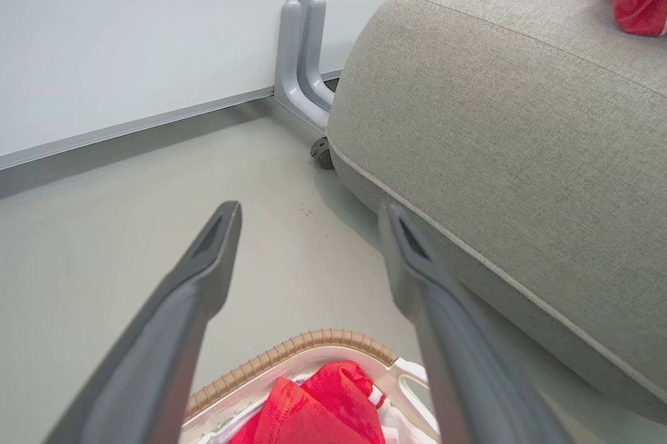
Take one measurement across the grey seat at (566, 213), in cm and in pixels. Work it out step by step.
Real span: about 31.6 cm
Endpoints: (512, 321), (656, 38)
Span in the image = sqrt((656 - 512)^2 + (321 - 38)^2) = 318 px
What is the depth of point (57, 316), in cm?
37.1
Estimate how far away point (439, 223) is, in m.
0.41
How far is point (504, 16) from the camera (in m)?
0.33
